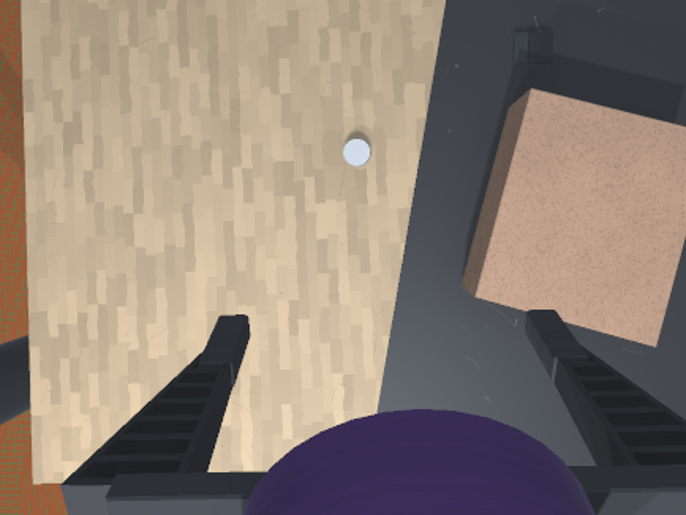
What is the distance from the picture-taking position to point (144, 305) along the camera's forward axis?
1.594ft

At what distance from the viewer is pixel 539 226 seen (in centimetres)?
37.8

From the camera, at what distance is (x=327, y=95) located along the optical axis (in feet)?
1.49

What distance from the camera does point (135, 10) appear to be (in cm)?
46.4

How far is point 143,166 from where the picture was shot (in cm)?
47.5

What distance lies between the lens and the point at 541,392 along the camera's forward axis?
45.9 centimetres

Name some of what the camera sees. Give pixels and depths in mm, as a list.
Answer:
- cap (356, 152): 446 mm
- box (587, 214): 374 mm

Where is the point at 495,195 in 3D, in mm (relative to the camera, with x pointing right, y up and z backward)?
(123, 52, -404)

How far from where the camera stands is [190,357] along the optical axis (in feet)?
1.60

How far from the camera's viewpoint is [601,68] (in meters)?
0.43
